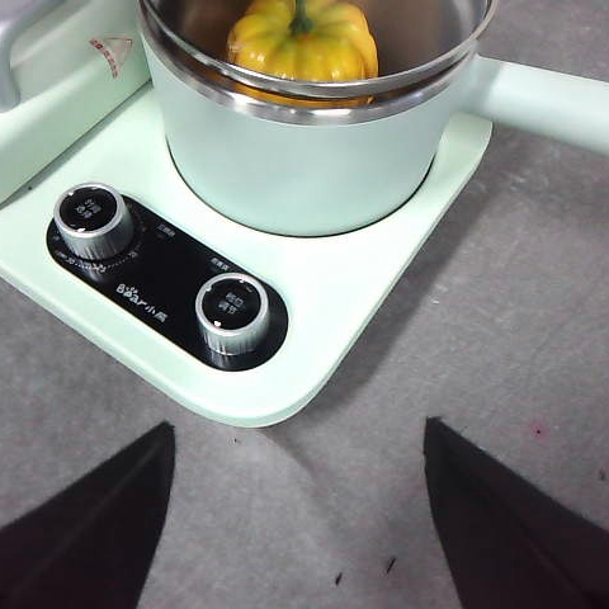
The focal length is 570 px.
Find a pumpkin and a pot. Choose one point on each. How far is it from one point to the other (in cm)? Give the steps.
Pumpkin: pixel (305, 42), depth ≈ 29.1 cm
Pot: pixel (300, 164), depth ≈ 24.8 cm
Difference in the image plane ≈ 7.2 cm
Depth difference = 29.1 − 24.8 = 4.3 cm
Total distance = √(difference in the image plane² + depth difference²) = √(7.2² + 4.3²) = 8.4 cm
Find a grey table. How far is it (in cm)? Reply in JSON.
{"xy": [566, 330], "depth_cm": 34.0}
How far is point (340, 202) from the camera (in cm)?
27.4
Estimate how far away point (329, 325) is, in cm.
27.4
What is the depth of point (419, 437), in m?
0.307
